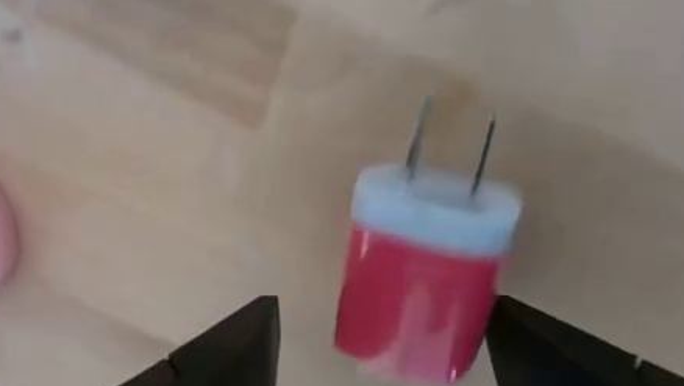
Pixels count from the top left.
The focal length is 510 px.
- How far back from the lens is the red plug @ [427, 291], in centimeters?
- I'd estimate 9.1 centimeters.
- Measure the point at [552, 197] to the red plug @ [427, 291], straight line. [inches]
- It's about 1.7 inches.
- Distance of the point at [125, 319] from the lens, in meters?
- About 0.148 meters from the camera.
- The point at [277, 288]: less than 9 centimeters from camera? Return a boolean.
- False
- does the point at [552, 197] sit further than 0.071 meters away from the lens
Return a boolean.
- True
